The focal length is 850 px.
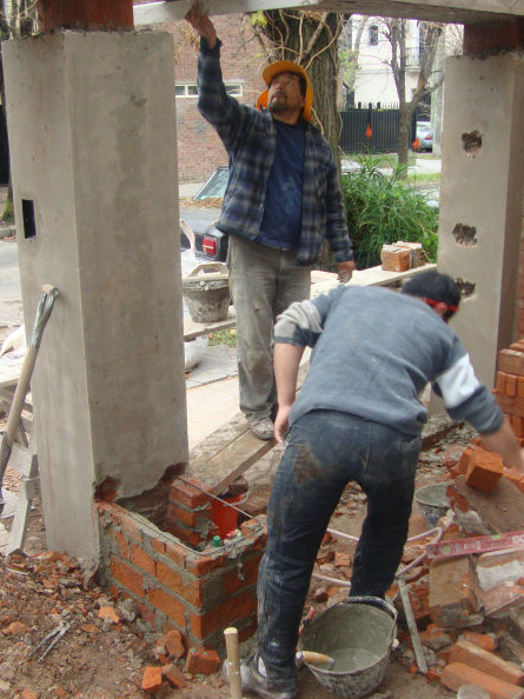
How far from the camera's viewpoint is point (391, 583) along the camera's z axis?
3920 mm

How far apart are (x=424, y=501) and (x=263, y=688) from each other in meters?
1.99

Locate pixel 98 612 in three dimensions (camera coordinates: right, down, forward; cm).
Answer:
(-78, 125, 397)

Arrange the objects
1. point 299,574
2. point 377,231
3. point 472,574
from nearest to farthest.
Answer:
point 299,574 < point 472,574 < point 377,231

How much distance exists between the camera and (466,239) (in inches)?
242

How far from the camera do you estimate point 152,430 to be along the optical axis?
420cm

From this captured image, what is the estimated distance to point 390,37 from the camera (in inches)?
1013

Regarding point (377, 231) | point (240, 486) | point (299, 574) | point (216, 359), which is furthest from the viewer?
point (377, 231)

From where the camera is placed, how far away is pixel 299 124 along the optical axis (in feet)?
16.0

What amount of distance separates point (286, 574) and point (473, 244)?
346 centimetres

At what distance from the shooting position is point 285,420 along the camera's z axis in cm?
363

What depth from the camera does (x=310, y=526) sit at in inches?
131

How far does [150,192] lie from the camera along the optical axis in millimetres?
3935

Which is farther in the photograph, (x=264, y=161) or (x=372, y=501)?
(x=264, y=161)

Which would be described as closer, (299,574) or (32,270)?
(299,574)

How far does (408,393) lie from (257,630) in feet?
4.48

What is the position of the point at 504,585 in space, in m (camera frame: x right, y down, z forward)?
(1.19, 1.15, 4.17)

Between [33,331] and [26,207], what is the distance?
582mm

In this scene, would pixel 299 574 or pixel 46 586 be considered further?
pixel 46 586

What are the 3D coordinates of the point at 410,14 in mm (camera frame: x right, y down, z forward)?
(892, -2016, 5302)

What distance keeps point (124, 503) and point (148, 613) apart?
56cm

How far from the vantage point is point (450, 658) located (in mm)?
3792

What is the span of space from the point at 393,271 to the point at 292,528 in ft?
18.8
